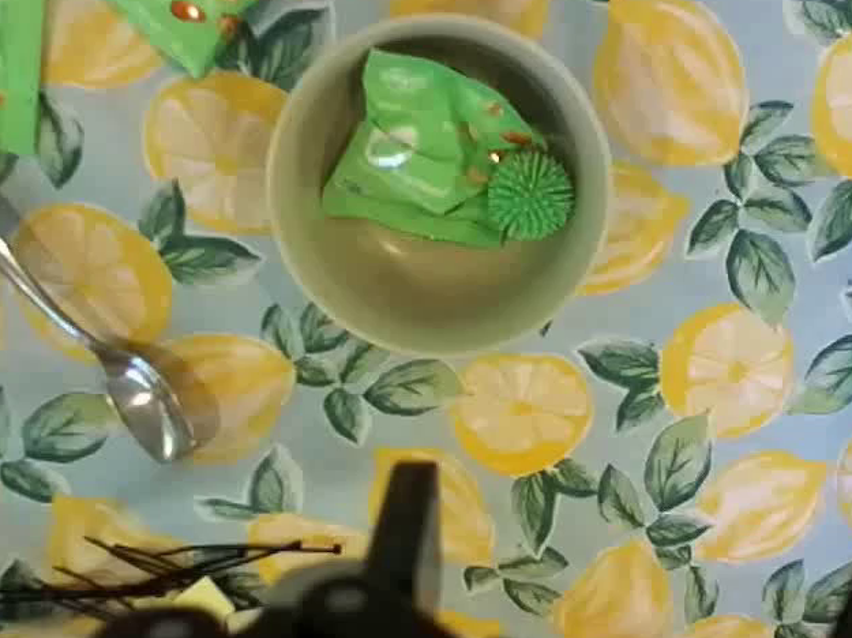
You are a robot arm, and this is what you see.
(1) Which is the narrower of the two in the real world, the bowl seen at <439, 299> or the green ball seen at <529, 194>?
Solution: the green ball
(2) In the wrist camera's frame, what's the left/right, up/down and forward/back translation from the silver spoon seen at <142, 394> to the green ball seen at <529, 194>?
Solution: right 19.1 centimeters, then up 8.9 centimeters, then back 5.2 centimeters
(3) The silver spoon seen at <142, 394> is the destination. Which way should the bowl seen at <439, 299> be pushed: left or right?
Solution: left
(4) As seen in the frame, should the bowl seen at <439, 299> be carried up or down to reach the green ball seen at <529, 194>?
Solution: up
